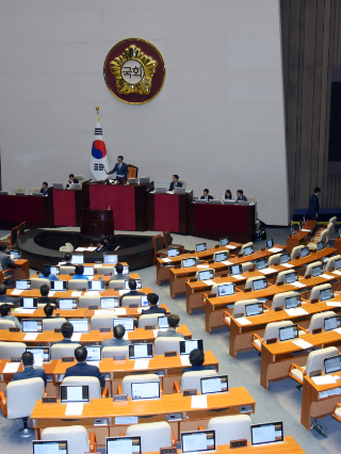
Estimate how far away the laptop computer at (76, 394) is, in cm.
635.2
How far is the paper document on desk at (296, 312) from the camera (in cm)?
913.3
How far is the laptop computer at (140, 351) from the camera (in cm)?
748.4
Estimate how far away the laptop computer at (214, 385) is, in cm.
641.8
